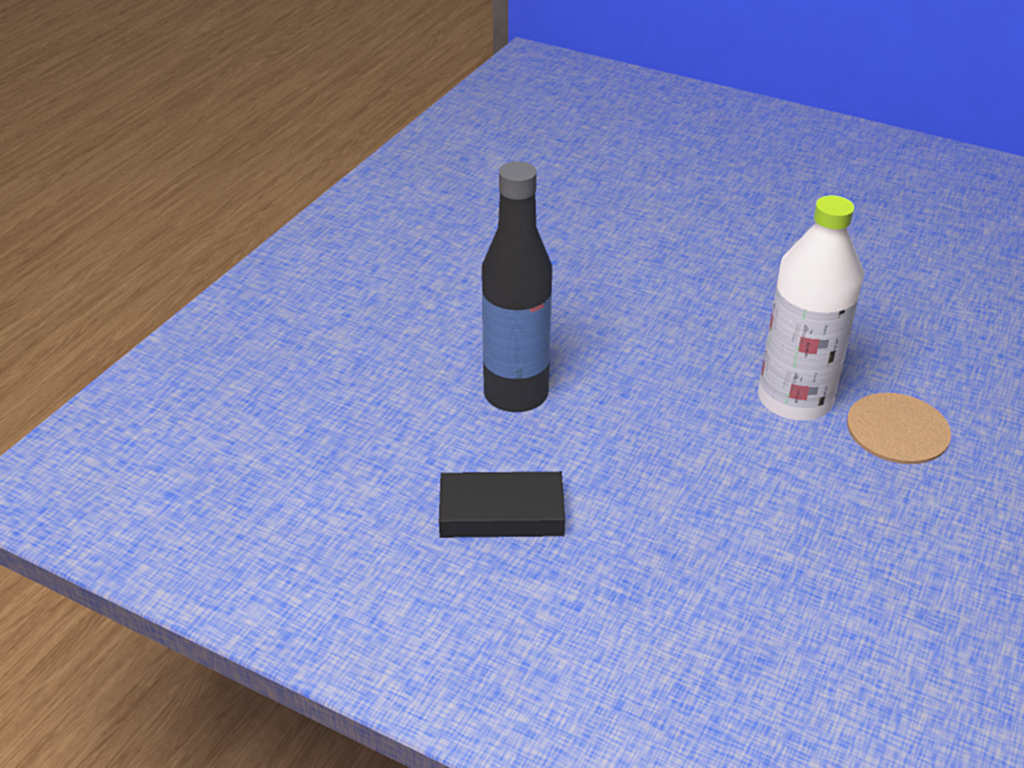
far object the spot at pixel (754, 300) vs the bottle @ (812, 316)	spot at pixel (754, 300)
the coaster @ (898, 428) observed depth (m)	1.07
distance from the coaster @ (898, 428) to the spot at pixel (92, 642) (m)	1.13
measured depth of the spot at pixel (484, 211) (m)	1.34
